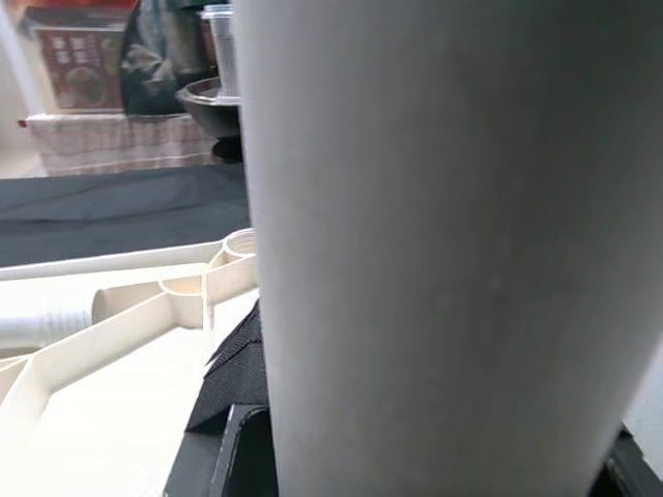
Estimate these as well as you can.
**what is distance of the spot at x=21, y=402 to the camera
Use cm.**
Roughly 23.6 cm.

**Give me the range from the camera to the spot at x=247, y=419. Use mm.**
It's about 64 mm away.

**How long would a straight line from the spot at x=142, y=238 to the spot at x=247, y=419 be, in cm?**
About 42.7 cm apart.

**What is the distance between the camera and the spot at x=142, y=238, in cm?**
44.6 cm from the camera.

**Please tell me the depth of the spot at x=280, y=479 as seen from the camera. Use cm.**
6.6 cm from the camera.

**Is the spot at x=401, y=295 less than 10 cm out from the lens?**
Yes

